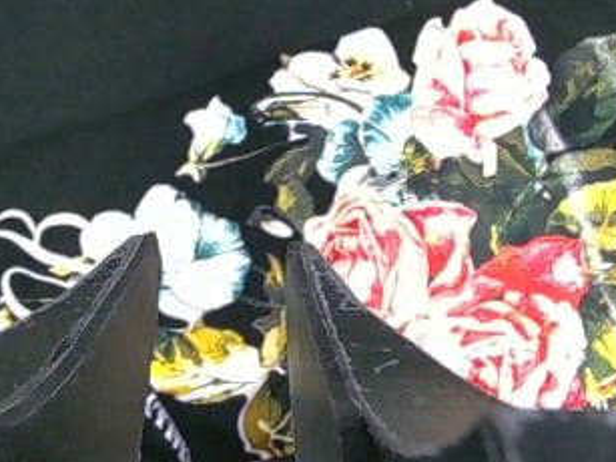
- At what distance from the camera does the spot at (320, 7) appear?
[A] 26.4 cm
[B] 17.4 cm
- [A] 26.4 cm
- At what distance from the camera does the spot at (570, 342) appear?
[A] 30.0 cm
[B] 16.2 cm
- [A] 30.0 cm
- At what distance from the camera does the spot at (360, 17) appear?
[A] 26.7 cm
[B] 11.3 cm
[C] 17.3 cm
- [A] 26.7 cm
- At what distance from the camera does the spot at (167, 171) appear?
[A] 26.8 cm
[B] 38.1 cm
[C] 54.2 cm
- [A] 26.8 cm
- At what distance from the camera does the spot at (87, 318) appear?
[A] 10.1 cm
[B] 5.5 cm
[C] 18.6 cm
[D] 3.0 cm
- [A] 10.1 cm
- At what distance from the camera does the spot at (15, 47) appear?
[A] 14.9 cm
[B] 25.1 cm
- [B] 25.1 cm
